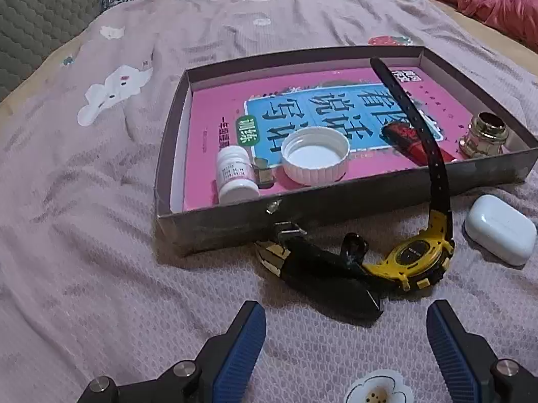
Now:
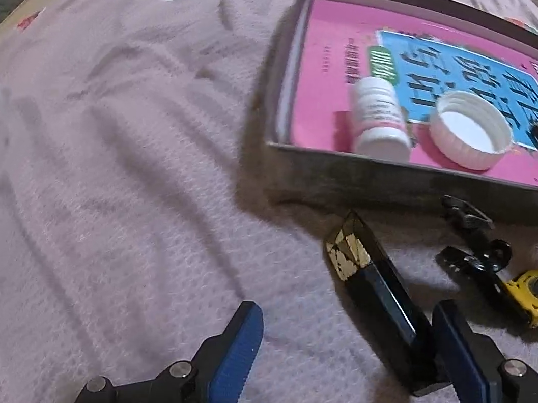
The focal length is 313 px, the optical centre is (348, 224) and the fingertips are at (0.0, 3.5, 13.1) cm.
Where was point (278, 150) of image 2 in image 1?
[165, 219]
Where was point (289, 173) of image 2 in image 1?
[179, 232]
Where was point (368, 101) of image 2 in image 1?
[222, 166]
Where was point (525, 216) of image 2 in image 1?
[387, 202]
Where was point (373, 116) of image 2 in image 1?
[225, 176]
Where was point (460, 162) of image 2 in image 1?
[308, 183]
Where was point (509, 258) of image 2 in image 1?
[363, 245]
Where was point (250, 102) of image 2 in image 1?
[155, 192]
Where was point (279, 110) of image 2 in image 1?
[170, 192]
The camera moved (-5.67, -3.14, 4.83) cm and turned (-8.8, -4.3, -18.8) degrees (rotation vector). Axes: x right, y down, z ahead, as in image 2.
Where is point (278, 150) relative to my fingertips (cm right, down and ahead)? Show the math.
Same point in image 1: (165, 219)
Lens distortion: too large to triangulate
Estimated depth: about 11.2 cm
Right of the camera: about -2.6 cm
Down from the camera: about -2.8 cm
Offset = (right, down, depth) - fingertips = (-2.6, -2.8, 11.2) - (0.0, 3.5, 13.1) = (-2.6, -6.3, -1.9) cm
Would closing now pinch that exact spot? no
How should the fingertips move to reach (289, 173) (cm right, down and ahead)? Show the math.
Same point in image 1: (179, 232)
Lens distortion: too large to triangulate
Estimated depth: about 12.5 cm
Right of the camera = (x - centre x) * depth / focal length = (289 - 348) * 12.5 / 313 = -2.4 cm
Down from the camera = (y - centre y) * depth / focal length = (173 - 224) * 12.5 / 313 = -2.0 cm
Offset = (right, down, depth) - fingertips = (-2.4, -2.0, 12.5) - (0.0, 3.5, 13.1) = (-2.4, -5.5, -0.6) cm
Would closing now pinch that exact spot? no
